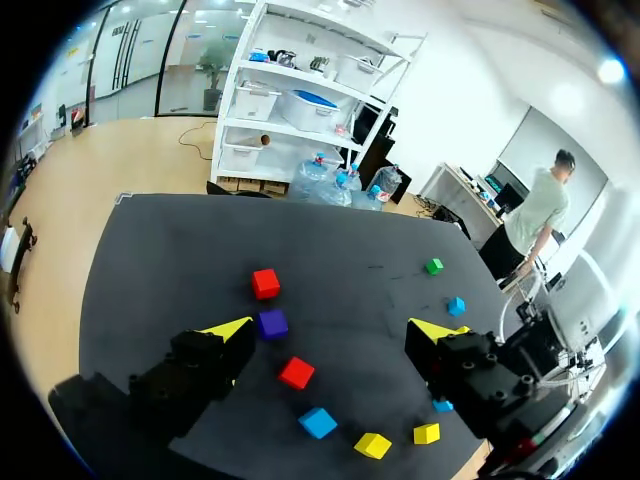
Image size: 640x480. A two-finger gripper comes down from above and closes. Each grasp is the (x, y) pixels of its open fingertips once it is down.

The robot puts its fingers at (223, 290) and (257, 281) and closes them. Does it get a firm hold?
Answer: No

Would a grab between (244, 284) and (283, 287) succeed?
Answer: Yes

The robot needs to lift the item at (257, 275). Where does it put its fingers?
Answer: [[242, 296], [283, 279]]

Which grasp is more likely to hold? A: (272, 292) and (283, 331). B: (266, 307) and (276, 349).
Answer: B

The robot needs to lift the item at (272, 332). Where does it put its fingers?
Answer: [[251, 331], [289, 323]]

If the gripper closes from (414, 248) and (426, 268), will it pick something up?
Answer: No

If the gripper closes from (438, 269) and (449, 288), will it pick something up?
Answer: No

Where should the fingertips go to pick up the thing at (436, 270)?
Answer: [[423, 257], [441, 279]]

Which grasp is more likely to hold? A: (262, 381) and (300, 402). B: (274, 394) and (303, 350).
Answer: B

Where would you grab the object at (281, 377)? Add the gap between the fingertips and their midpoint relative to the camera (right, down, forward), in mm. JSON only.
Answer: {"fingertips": [[275, 362], [311, 384]], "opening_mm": 53, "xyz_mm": [-45, 162, 224]}

